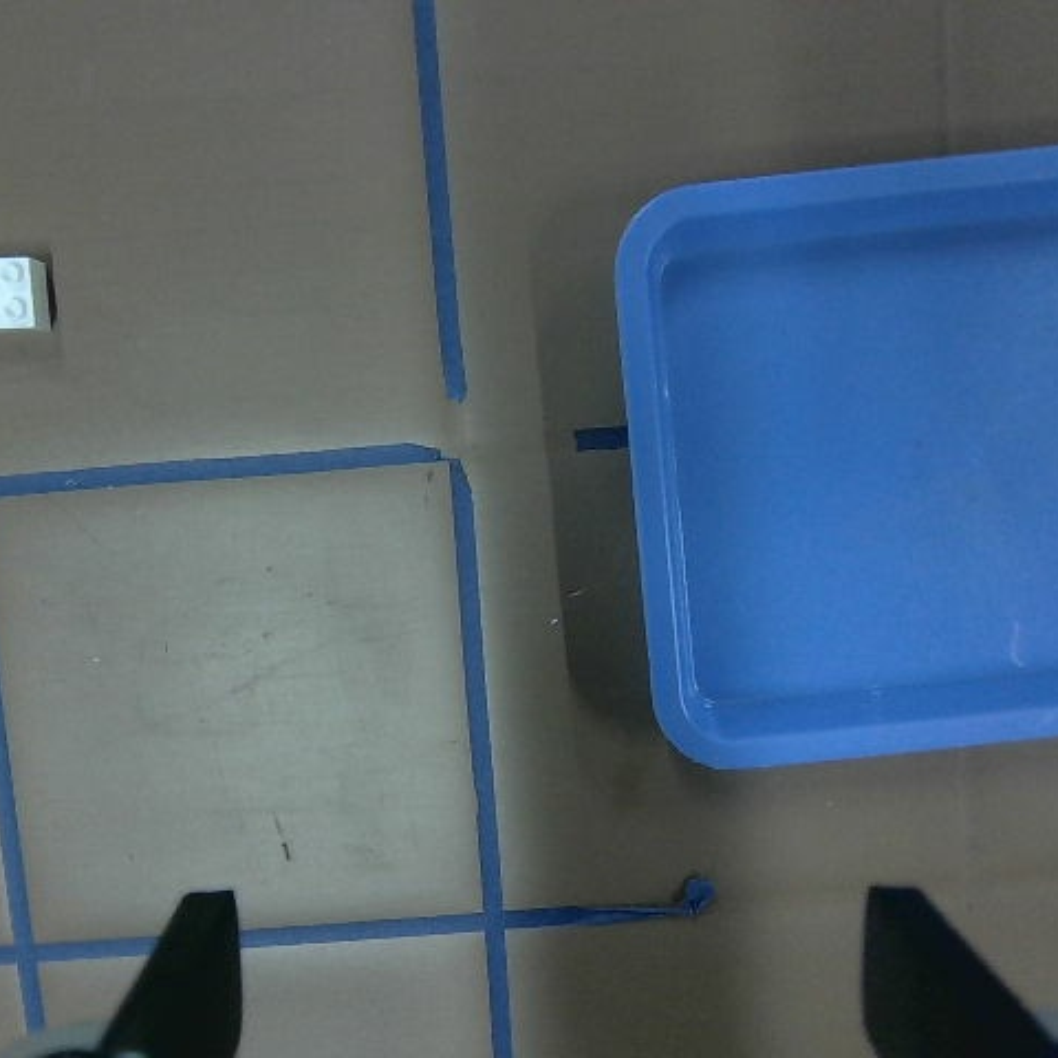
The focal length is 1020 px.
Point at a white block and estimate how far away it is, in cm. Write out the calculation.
Position in the image: (3, 296)
Edge pixels: (6, 256), (6, 331)
Apparent span = 331 - 256 = 75 px
Actual span ≈ 3.4 cm
Depth = focal length × actual span / apparent span = 1020 × 3.4 / 75 = 46.2 cm
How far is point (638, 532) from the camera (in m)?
0.47
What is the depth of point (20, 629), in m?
0.51
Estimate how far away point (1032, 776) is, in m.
0.51
